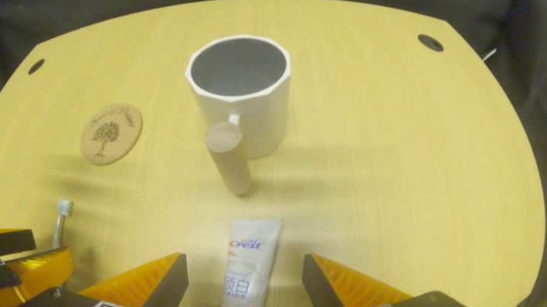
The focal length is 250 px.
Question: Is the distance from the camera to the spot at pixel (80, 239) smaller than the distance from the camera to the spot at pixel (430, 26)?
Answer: yes

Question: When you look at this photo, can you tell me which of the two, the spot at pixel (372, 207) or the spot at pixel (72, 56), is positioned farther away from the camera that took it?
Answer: spot at pixel (72, 56)

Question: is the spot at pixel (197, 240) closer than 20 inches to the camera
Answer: yes

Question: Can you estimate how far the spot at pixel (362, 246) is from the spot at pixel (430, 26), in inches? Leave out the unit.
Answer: 21.2

